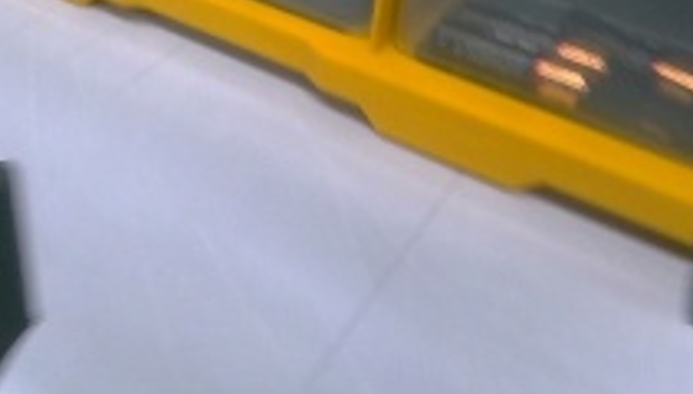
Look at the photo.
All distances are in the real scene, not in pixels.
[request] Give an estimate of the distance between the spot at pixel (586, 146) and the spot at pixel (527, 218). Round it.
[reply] The distance is about 3 centimeters.
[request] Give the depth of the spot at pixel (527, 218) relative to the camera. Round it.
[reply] Maybe 22 centimeters.
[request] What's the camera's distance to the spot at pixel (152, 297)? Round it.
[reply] The spot at pixel (152, 297) sits about 19 centimeters away.
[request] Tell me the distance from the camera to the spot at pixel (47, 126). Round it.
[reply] Maybe 23 centimeters.
